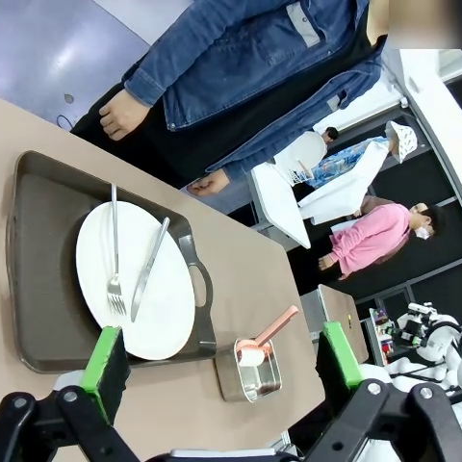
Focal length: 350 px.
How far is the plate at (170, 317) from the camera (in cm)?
52.6
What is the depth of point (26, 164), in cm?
41.1
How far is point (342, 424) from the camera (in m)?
0.081
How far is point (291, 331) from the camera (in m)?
1.053
